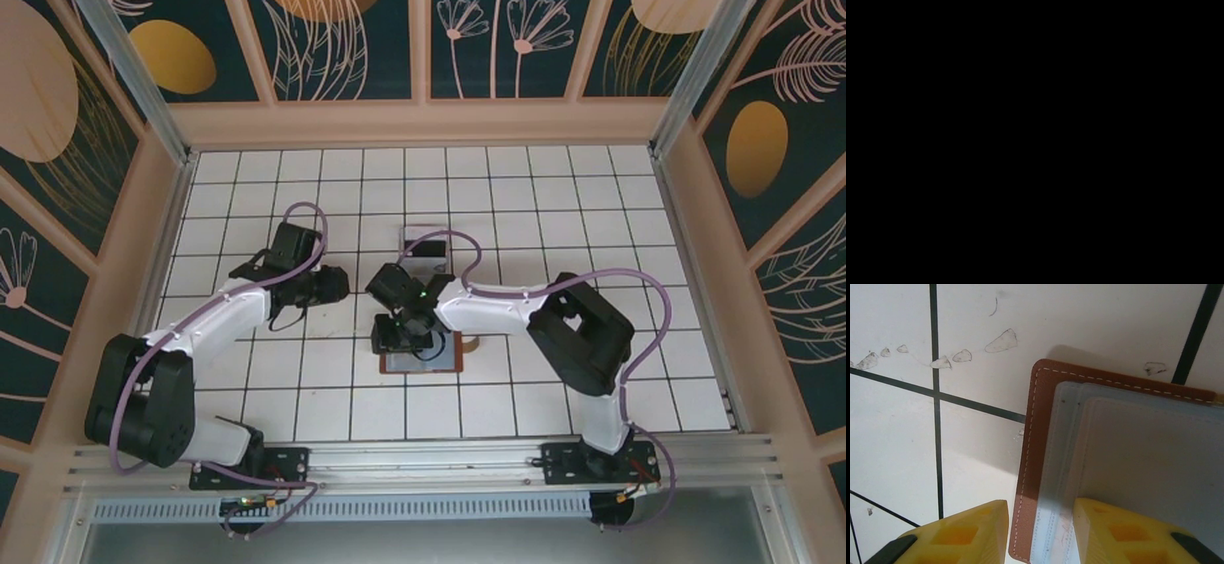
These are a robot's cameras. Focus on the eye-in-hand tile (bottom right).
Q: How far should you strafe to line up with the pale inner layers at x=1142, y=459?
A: My estimate is 1.3 in to the right.
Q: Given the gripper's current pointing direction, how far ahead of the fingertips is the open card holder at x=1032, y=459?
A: 0.5 in forward.
